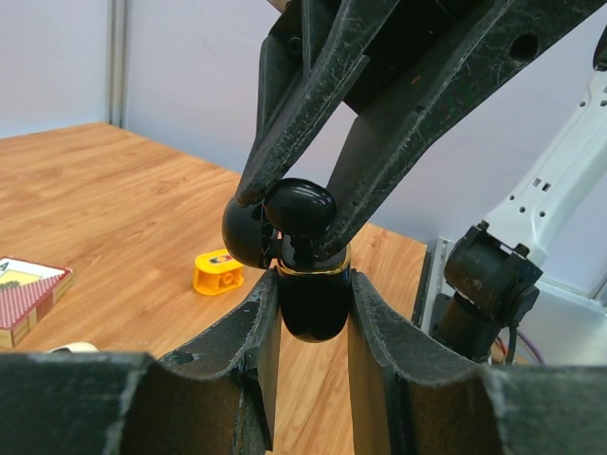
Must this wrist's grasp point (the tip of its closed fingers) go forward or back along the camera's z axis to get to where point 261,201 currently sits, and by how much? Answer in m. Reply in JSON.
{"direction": "back", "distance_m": 0.042}

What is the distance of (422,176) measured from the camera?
0.724 m

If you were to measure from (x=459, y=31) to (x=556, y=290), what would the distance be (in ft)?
2.337

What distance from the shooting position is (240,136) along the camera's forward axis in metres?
0.819

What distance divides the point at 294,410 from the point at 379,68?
1.015 feet

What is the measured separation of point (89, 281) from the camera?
44.1 cm

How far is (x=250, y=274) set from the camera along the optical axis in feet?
1.700

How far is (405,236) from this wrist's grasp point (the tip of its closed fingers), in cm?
60.5

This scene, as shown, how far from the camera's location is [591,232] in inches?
25.85

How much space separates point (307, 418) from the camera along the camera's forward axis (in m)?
0.351

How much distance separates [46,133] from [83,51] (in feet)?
0.565

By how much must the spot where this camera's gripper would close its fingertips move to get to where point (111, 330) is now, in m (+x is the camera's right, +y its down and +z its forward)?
(-0.184, 0.077, 0.239)

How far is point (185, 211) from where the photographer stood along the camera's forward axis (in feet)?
2.035

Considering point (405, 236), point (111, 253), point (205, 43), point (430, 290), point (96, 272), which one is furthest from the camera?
point (205, 43)

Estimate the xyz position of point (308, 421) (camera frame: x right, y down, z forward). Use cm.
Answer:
(0.5, 16.6, 34.9)

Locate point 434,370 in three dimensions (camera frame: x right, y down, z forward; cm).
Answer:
(2.2, 2.4, 6.8)

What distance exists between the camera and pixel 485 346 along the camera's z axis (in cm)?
44.6

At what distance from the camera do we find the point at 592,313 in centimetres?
63.9

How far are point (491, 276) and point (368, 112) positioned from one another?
31.0 cm

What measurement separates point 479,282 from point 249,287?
0.836 ft

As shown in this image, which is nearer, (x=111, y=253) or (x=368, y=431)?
(x=368, y=431)

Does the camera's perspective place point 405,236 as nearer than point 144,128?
Yes

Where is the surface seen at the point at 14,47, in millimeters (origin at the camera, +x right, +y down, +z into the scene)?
(-459, -286, 670)

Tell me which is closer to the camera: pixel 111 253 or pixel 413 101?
pixel 413 101

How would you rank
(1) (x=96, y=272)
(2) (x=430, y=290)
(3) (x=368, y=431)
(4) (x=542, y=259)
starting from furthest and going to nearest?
(2) (x=430, y=290), (1) (x=96, y=272), (4) (x=542, y=259), (3) (x=368, y=431)

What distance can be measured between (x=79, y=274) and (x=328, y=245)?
1.371 feet

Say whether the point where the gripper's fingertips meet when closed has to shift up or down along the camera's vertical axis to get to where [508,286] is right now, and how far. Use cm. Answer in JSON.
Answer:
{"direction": "down", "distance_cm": 3.9}
